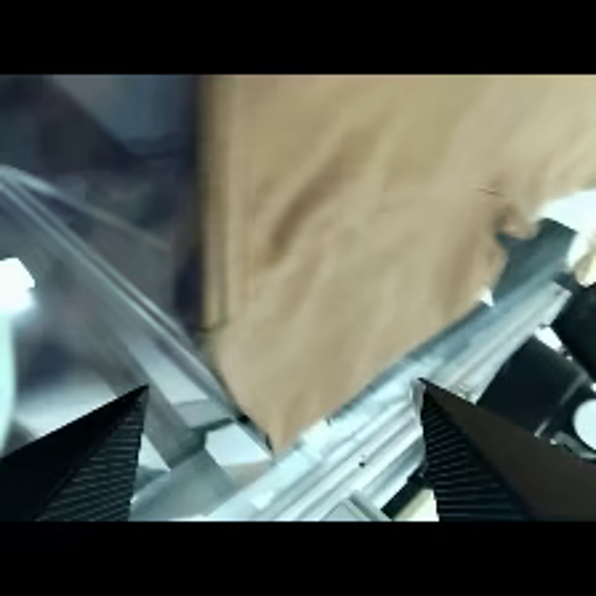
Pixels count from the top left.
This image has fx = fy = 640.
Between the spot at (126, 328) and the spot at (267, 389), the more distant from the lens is the spot at (267, 389).
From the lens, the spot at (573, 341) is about 215.3cm away.
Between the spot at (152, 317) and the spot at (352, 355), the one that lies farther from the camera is the spot at (352, 355).
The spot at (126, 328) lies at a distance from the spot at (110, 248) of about 3.9cm.
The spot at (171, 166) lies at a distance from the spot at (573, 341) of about 221.0cm.
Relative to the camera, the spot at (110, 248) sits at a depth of 20.9cm.
